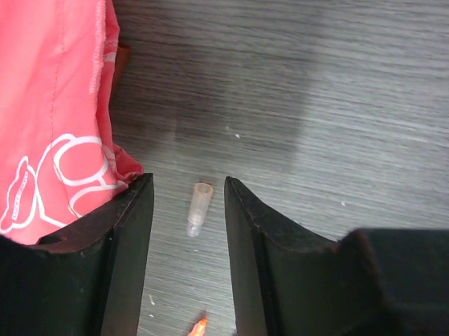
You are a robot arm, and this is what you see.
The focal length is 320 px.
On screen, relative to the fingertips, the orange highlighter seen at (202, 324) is lower.
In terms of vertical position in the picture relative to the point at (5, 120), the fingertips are further down.
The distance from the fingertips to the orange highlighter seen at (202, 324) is 13.1 centimetres.
